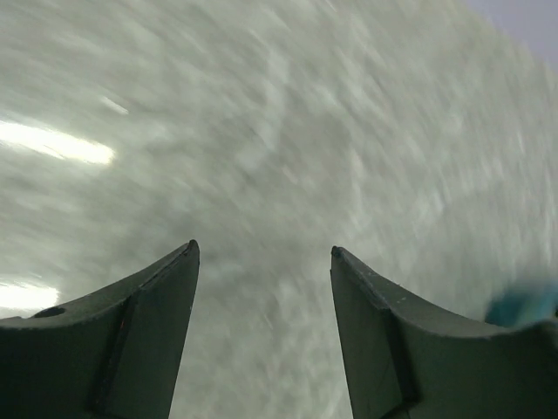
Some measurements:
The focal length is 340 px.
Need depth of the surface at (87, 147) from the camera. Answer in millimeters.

~281 millimeters

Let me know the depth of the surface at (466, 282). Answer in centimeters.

~51 centimeters

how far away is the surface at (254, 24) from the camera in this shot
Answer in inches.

~13 inches

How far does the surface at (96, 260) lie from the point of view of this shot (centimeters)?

~29 centimeters

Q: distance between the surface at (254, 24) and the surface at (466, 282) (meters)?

~0.46 meters

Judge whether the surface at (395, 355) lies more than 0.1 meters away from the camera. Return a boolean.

False

